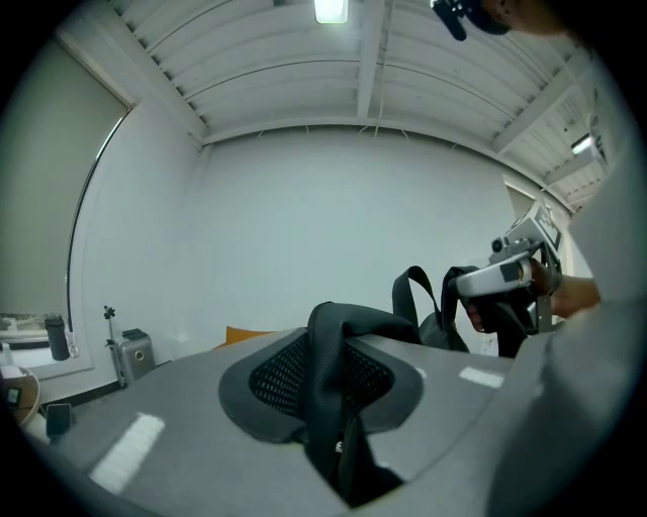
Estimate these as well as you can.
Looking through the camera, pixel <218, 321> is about 4.1 ft away.
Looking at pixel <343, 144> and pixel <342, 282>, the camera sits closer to pixel <342, 282>.
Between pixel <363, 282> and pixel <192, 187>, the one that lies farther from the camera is pixel <192, 187>.
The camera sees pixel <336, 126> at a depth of 4.8 ft.
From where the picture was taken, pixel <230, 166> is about 4.9 ft away.
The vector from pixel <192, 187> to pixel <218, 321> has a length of 5.3 ft.
